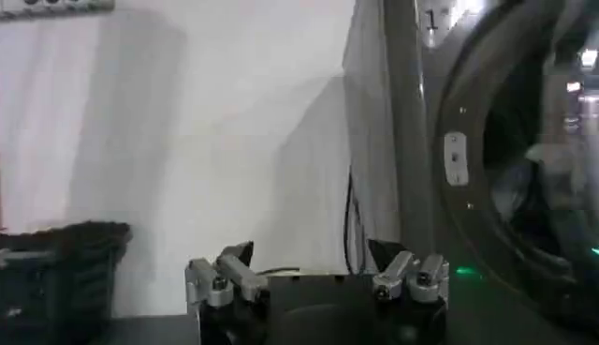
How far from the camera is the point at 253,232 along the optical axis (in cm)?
132.7

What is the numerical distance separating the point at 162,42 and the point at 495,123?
4.481 ft

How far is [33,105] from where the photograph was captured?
1.386 metres

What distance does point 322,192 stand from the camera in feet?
4.306

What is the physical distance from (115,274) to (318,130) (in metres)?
1.093

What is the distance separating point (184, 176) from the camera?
1346 millimetres

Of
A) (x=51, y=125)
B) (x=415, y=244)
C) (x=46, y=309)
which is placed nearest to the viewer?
(x=415, y=244)

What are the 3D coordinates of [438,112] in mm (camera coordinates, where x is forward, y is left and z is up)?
(491, -220, 101)

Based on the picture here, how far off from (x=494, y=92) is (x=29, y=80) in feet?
5.919

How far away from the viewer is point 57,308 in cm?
102.2

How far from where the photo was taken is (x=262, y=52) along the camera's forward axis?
4.389 feet

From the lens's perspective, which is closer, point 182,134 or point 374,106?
point 374,106

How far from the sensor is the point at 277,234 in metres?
1.321

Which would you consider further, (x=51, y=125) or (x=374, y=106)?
(x=51, y=125)

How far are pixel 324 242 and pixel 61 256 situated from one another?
938 mm

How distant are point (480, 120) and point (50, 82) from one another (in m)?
1.708

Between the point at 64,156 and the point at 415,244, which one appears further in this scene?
the point at 64,156

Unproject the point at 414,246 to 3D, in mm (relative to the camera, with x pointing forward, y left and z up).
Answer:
(504, -186, -114)

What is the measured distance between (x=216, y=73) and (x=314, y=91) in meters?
0.433

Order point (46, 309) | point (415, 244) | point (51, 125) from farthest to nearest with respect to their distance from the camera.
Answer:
point (51, 125)
point (46, 309)
point (415, 244)

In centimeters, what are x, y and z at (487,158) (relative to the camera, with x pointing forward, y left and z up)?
(49.1, -29.8, 2.8)

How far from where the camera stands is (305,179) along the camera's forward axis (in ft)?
4.323

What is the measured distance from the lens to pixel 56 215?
1.370 m
